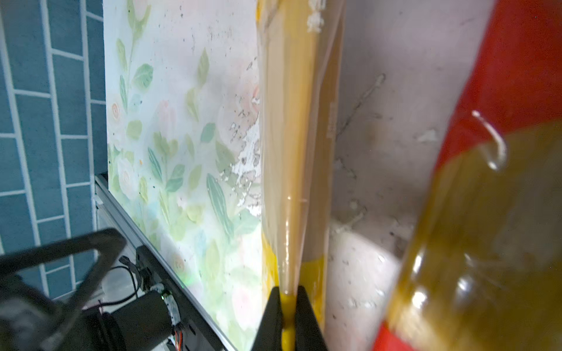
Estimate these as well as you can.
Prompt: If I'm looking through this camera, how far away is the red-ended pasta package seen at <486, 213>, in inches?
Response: about 3.5 in

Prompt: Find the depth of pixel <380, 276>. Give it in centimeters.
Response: about 12.2 cm

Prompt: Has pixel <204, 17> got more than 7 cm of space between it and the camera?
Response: yes

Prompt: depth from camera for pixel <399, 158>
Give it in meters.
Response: about 0.109 m

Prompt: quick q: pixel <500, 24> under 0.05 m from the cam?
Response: no

